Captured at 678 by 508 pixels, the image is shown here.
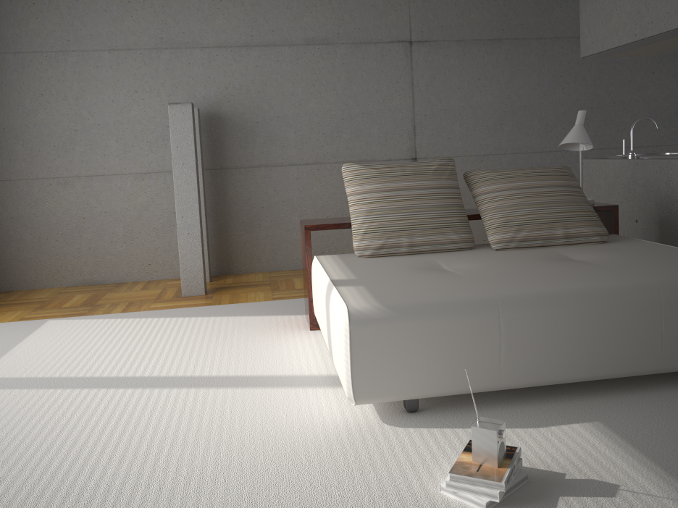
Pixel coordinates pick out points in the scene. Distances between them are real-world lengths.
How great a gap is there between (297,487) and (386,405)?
789 mm

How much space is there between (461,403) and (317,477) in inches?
35.1

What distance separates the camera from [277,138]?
21.4ft

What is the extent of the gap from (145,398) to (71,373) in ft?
2.35

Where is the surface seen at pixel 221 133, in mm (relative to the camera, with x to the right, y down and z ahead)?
(-1192, -1221, 6425)

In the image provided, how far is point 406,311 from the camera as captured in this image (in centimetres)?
279

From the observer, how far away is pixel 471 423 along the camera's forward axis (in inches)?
110

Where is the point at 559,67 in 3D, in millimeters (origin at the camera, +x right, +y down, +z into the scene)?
(2387, -2016, 6784)

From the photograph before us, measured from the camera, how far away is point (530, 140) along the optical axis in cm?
686

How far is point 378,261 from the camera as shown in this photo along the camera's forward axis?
153 inches

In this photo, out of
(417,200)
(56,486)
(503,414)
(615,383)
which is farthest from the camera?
(417,200)

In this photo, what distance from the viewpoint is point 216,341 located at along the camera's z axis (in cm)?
425

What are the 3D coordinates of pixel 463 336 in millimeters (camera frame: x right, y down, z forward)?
(542, 357, 2819)

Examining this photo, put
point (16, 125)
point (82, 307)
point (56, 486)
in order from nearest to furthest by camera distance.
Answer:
point (56, 486) < point (82, 307) < point (16, 125)

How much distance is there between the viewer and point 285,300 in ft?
17.4

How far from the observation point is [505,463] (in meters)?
2.24

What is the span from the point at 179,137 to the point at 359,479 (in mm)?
3860

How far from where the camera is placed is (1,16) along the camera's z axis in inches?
236

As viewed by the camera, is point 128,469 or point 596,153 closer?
point 128,469

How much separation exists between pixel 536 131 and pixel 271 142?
2.86 m

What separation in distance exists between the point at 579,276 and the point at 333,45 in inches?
165

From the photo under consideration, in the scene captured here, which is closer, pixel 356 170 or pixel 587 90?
pixel 356 170

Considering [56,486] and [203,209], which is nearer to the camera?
[56,486]
